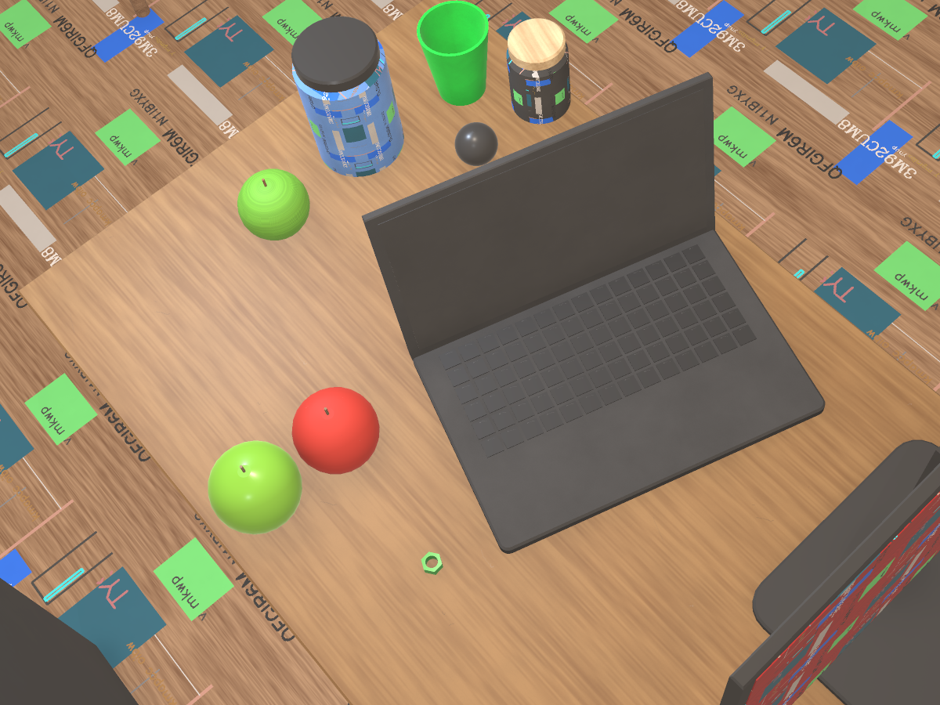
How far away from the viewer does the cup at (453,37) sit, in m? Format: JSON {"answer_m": 1.28}
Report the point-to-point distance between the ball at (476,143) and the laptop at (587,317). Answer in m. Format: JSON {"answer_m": 0.21}
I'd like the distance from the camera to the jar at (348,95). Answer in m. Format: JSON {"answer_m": 1.15}
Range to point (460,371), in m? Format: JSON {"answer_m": 1.14}
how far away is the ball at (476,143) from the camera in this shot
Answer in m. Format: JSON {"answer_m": 1.22}
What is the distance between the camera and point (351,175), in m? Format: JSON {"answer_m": 1.26}
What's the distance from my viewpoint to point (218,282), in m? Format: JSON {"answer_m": 1.23}
